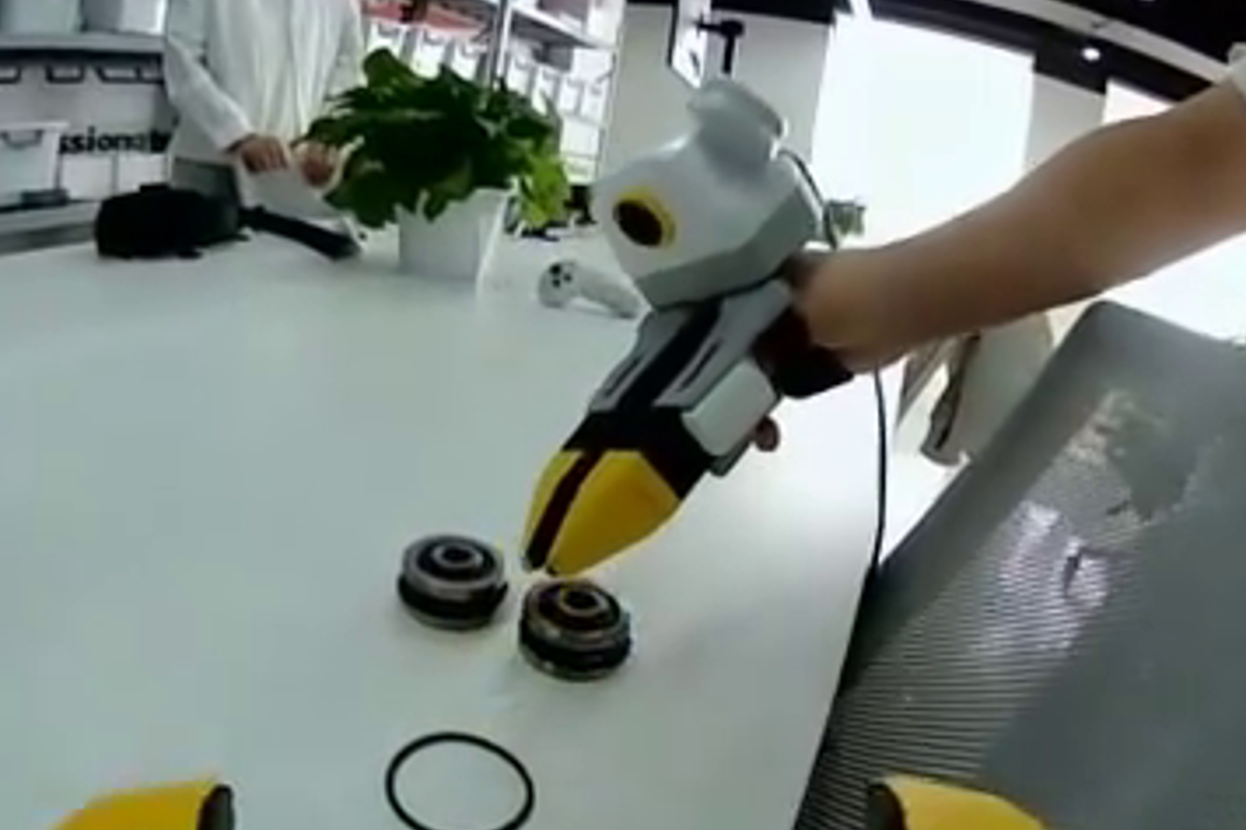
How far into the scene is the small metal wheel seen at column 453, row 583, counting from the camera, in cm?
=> About 27.5 centimeters.
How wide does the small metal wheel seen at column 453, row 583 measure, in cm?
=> About 4.2 centimeters.
